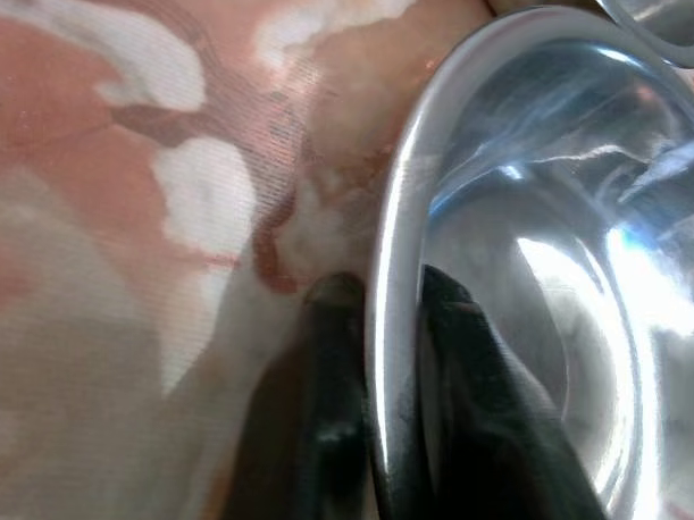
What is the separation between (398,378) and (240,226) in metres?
0.054

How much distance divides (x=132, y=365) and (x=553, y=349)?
0.121 metres

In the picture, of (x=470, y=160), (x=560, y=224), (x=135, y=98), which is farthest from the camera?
(x=560, y=224)

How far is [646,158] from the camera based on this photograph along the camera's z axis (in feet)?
0.471

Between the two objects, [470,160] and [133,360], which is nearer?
[133,360]

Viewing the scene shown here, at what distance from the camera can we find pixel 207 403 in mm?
89

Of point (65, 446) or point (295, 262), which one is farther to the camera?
point (295, 262)

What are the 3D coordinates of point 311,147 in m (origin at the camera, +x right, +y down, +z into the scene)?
(-0.009, -0.029, 0.117)

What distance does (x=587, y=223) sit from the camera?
15.5 cm

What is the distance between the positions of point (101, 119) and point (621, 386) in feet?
0.572

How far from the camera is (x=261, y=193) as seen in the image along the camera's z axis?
0.351 ft

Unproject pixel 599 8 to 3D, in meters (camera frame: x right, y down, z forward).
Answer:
(0.076, -0.076, 0.137)

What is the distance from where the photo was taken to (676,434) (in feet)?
0.506

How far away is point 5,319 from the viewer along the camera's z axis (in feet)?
0.255

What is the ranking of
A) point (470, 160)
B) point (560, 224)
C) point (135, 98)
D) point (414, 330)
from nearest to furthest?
1. point (414, 330)
2. point (135, 98)
3. point (470, 160)
4. point (560, 224)

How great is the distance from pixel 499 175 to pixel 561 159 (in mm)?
23

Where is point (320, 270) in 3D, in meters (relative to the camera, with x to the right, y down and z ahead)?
(-0.006, 0.003, 0.109)

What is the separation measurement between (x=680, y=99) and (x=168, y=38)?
5.53 inches

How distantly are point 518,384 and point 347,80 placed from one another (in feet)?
0.315

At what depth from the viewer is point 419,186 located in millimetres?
75

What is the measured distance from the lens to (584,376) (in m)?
0.150

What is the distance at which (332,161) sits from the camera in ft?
0.389

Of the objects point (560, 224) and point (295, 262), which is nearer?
point (295, 262)
